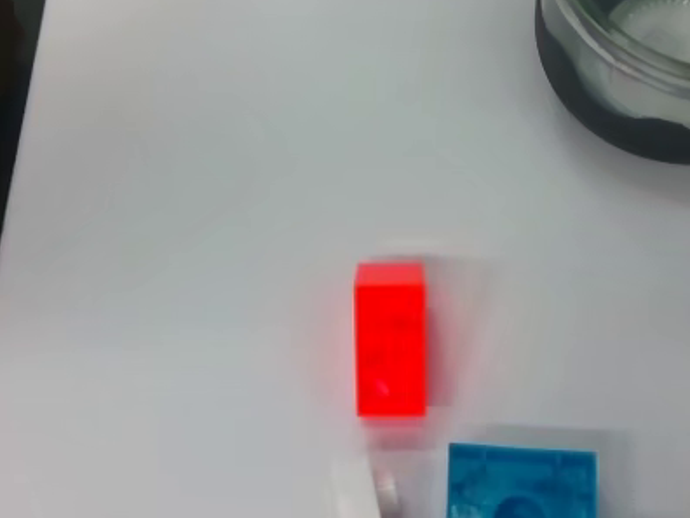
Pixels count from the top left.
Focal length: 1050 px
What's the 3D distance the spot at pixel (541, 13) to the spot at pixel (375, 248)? 6.8 centimeters
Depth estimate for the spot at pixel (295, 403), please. 24.7 centimeters
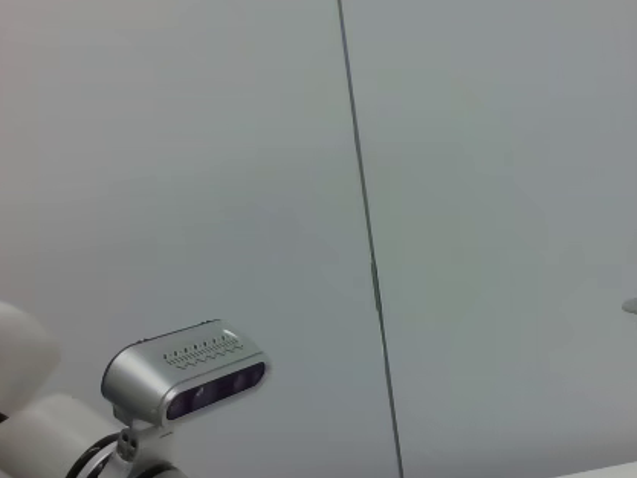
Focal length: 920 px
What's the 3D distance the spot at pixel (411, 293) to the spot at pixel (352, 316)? 6.1 centimeters
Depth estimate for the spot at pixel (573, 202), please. 87.2 centimeters
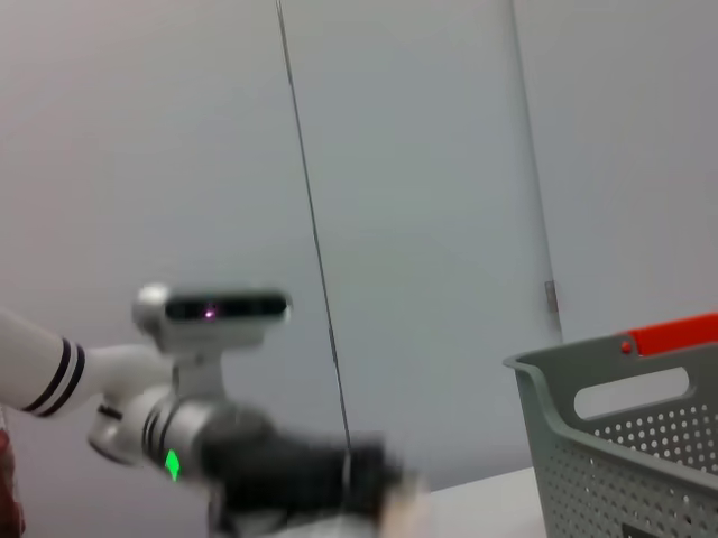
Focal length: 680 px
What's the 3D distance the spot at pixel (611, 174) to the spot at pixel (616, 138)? 4.1 centimeters
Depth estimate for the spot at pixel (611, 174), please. 78.5 centimeters
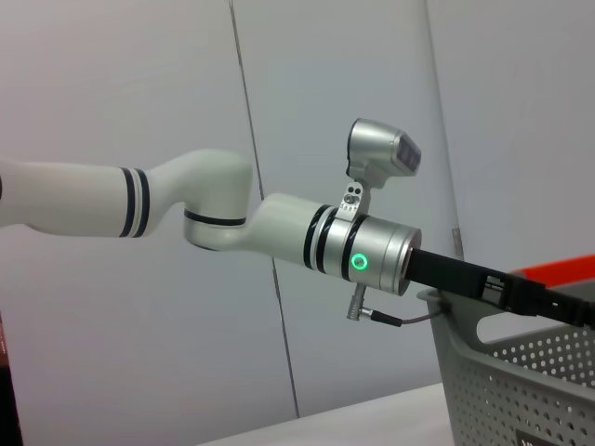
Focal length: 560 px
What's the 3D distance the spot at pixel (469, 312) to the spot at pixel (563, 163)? 26.7 centimeters
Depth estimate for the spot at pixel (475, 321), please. 55.0 centimeters
